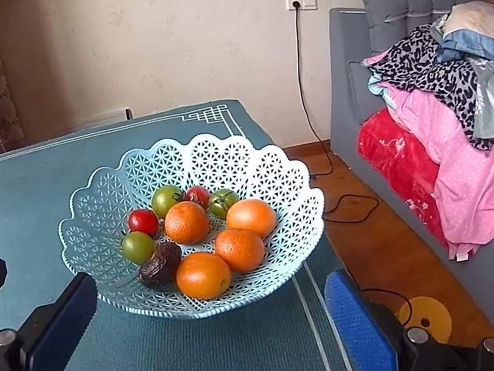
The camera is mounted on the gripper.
[request] Tell me the distance from the viewpoint to the small red tomato seen at (141, 221). I need it in inches. Answer in JSON.
[reply] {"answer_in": 10.5}
[request] What's the spatial distance between the orange seen at (201, 273) and the small red tomato seen at (141, 221) (inches)? Answer in JSON.
[reply] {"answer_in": 3.6}
[request] How far does the light blue lattice basket lie from the point of view of this shot (inches)? Answer in JSON.
[reply] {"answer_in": 12.7}
[request] How wide must the gripper open to fit around the orange seen at (201, 273) (inches)? Answer in JSON.
[reply] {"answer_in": 1.5}
[request] Can you tell how far the orange seen at (201, 273) is from the camera (inches)? Answer in JSON.
[reply] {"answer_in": 8.0}
